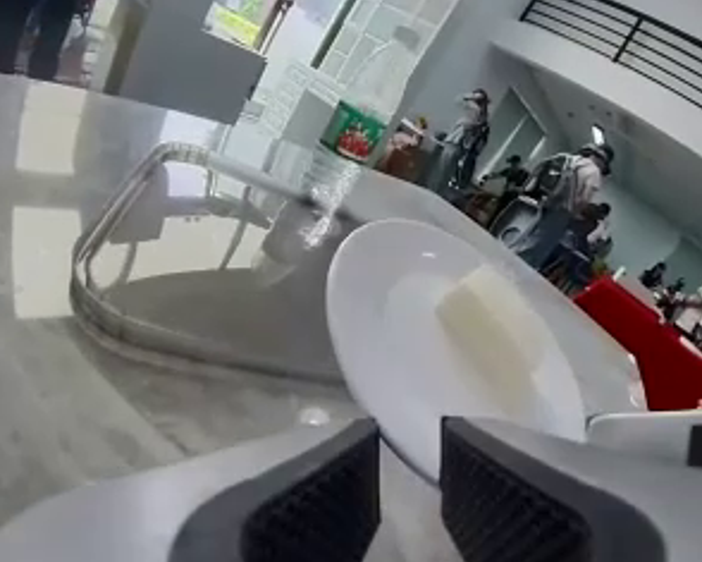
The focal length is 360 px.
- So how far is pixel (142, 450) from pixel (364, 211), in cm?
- approx. 40.1 centimeters
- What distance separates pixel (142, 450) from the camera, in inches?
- approx. 5.4 inches
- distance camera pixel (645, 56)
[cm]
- approx. 287.1 centimeters
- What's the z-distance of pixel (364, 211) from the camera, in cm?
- approx. 48.7 centimeters
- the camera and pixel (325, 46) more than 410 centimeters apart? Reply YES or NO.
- NO
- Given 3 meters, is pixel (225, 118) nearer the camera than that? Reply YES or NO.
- YES
